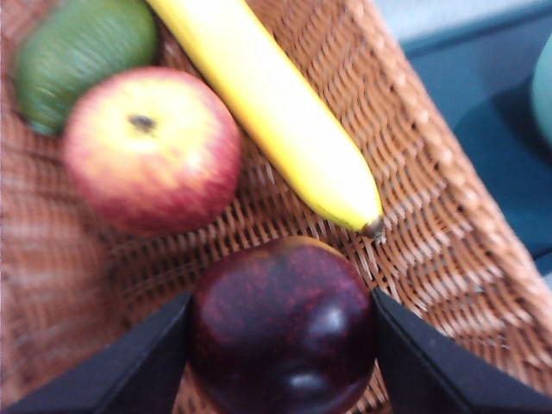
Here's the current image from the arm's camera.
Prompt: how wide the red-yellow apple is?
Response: Probably around 66 mm.

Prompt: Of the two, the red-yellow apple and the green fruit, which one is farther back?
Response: The green fruit sits farther back.

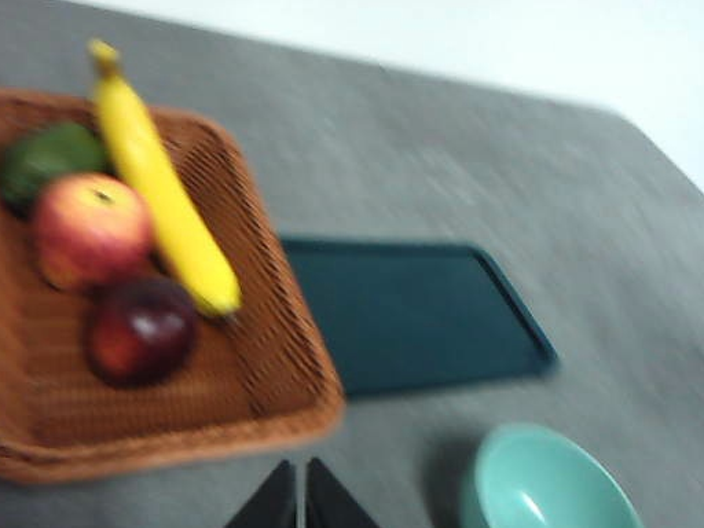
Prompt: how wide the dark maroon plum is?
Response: Probably around 68 mm.

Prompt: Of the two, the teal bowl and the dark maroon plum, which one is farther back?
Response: The teal bowl sits farther back.

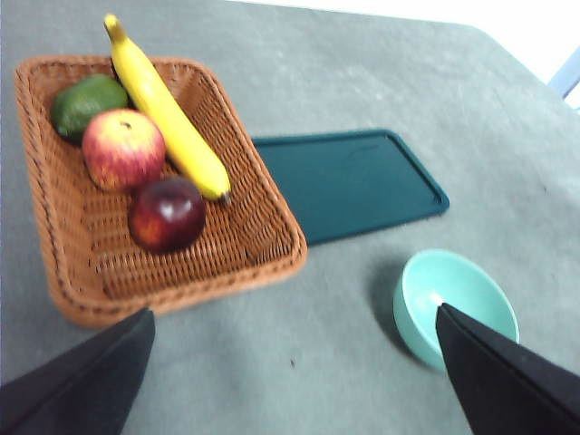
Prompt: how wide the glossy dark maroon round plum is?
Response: Probably around 62 mm.

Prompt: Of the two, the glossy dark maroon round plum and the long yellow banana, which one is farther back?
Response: The long yellow banana sits farther back.

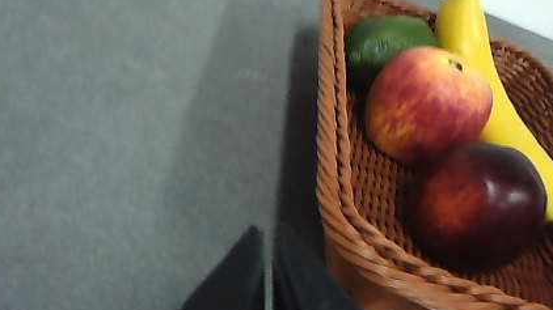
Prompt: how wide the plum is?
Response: Probably around 66 mm.

